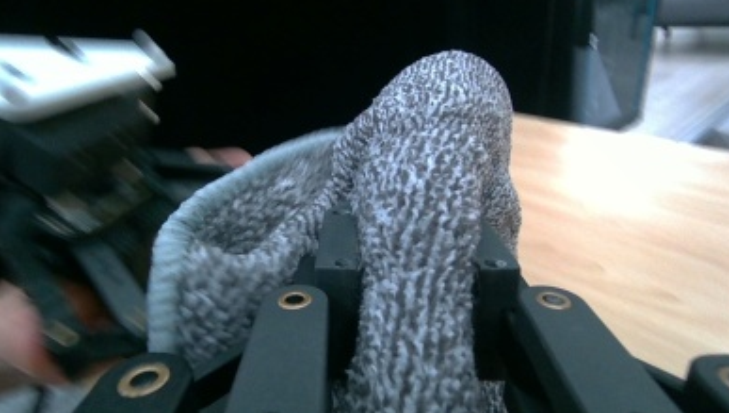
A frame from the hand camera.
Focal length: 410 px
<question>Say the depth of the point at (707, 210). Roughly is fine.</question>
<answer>0.35 meters</answer>
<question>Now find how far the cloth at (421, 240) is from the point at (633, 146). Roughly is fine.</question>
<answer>0.49 meters</answer>
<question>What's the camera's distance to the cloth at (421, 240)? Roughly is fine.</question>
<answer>0.08 meters</answer>
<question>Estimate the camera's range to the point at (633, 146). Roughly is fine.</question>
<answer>0.46 meters</answer>
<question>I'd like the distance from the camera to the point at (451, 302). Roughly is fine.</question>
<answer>0.07 meters</answer>
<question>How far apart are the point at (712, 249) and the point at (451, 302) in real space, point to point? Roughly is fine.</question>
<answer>0.35 meters</answer>
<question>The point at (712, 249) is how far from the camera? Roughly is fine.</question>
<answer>0.31 meters</answer>
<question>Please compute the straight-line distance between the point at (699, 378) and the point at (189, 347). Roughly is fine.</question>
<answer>0.09 meters</answer>
